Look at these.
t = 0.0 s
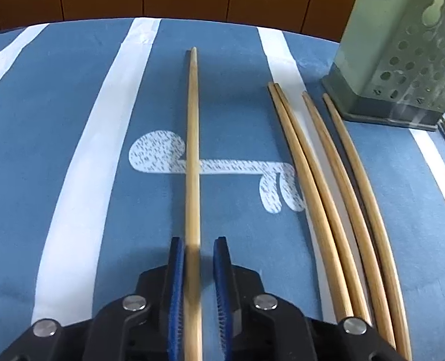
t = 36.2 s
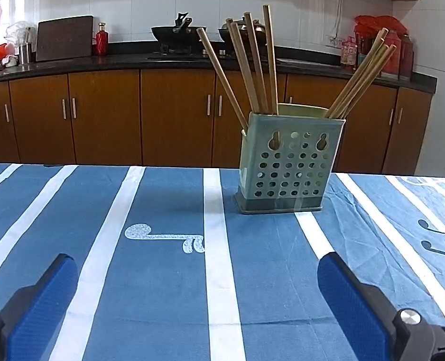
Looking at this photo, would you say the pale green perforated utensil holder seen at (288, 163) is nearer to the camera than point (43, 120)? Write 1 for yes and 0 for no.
1
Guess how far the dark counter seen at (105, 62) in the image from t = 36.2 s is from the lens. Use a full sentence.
Measured from the camera, the dark counter seen at (105, 62) in the image from t = 36.2 s is 128.7cm away.
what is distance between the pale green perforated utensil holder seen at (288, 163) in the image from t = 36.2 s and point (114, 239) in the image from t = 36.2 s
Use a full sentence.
The distance separating the pale green perforated utensil holder seen at (288, 163) in the image from t = 36.2 s and point (114, 239) in the image from t = 36.2 s is roughly 23.4cm.
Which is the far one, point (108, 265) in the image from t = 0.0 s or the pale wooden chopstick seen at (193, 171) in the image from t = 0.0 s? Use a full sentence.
Comparing point (108, 265) in the image from t = 0.0 s with the pale wooden chopstick seen at (193, 171) in the image from t = 0.0 s, the object at greater depth is the pale wooden chopstick seen at (193, 171) in the image from t = 0.0 s.
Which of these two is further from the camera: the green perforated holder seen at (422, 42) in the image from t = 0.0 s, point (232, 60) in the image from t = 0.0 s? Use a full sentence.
Between point (232, 60) in the image from t = 0.0 s and the green perforated holder seen at (422, 42) in the image from t = 0.0 s, the one that lies farther from the camera is point (232, 60) in the image from t = 0.0 s.
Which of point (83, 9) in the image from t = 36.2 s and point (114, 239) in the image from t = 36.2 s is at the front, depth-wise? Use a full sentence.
For point (83, 9) in the image from t = 36.2 s versus point (114, 239) in the image from t = 36.2 s, closer to the camera is point (114, 239) in the image from t = 36.2 s.
